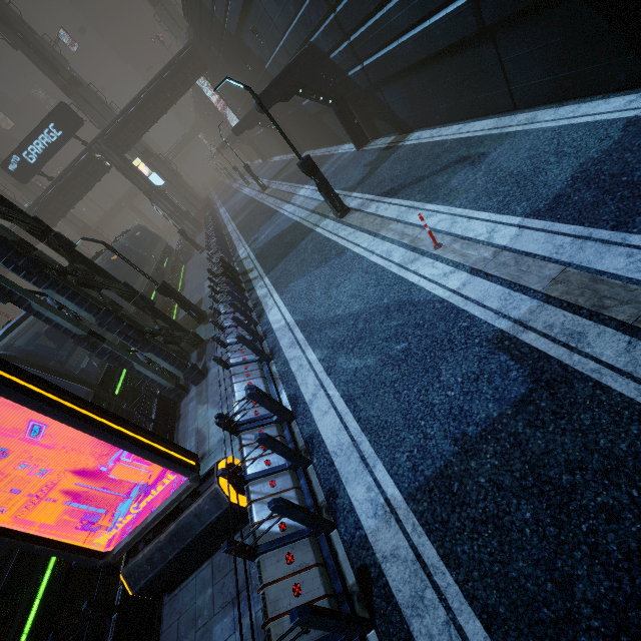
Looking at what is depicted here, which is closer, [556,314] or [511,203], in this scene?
[556,314]

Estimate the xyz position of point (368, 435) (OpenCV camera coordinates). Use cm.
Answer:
(80, 194, 541)

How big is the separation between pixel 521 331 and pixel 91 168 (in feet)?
128

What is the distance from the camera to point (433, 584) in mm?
3621

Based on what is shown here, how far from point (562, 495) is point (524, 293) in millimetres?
3055

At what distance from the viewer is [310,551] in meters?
4.40

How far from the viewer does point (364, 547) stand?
14.2 ft

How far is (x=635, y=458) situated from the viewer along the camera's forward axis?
3238 mm

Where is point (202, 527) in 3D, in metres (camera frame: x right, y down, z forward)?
(-2.01, 3.52, 5.46)

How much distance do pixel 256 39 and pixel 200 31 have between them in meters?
10.8

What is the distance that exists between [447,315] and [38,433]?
12416 mm

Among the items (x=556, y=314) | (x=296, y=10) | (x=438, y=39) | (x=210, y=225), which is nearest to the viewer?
(x=556, y=314)

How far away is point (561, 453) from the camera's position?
3637 mm

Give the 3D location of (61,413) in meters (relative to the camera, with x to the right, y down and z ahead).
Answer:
(-3.40, 1.22, 4.21)

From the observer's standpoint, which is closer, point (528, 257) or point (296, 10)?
point (528, 257)

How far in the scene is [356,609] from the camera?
391 cm

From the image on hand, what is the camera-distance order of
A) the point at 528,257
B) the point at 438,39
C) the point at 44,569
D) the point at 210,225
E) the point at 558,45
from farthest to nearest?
the point at 210,225 > the point at 438,39 > the point at 558,45 > the point at 44,569 > the point at 528,257

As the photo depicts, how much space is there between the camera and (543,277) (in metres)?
5.17

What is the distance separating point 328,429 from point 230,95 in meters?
38.6

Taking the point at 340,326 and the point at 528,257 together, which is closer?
the point at 528,257

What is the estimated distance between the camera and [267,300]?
11.8 meters

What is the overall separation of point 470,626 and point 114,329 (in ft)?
33.2

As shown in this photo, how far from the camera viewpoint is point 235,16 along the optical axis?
18297 millimetres
